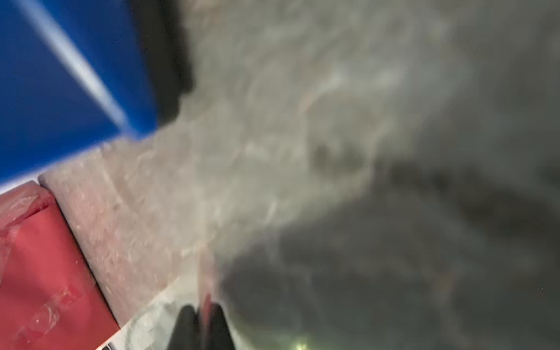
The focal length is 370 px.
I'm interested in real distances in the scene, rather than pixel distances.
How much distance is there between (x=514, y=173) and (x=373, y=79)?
0.013 meters

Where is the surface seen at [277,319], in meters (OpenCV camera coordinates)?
(-0.002, 0.026, 0.079)

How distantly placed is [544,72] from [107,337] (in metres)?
0.340

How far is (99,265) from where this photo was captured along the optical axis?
0.763 feet

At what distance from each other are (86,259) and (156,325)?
0.125 meters

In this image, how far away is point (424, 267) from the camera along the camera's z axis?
0.046 metres

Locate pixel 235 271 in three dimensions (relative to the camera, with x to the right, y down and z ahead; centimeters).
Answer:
(-1.0, 1.9, 8.2)

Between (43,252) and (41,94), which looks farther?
(43,252)

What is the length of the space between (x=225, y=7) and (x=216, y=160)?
27 millimetres

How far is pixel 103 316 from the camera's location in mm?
295

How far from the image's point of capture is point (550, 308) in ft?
0.129

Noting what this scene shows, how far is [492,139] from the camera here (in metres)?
0.034

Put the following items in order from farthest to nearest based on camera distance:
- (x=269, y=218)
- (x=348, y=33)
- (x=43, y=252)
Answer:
(x=43, y=252) > (x=269, y=218) > (x=348, y=33)

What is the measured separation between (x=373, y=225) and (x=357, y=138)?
0.035 ft

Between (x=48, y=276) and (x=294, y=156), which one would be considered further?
(x=48, y=276)

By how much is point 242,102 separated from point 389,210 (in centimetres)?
2.2

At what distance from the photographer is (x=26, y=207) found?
24.8 cm

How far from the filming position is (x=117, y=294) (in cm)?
23.1

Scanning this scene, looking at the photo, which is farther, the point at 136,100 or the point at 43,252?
the point at 43,252

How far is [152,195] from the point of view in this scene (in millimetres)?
97

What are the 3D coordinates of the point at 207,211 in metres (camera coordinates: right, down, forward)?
(-0.015, 0.007, 0.078)

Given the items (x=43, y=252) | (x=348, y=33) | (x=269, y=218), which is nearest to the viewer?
(x=348, y=33)

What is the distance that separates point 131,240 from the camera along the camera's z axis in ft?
0.456
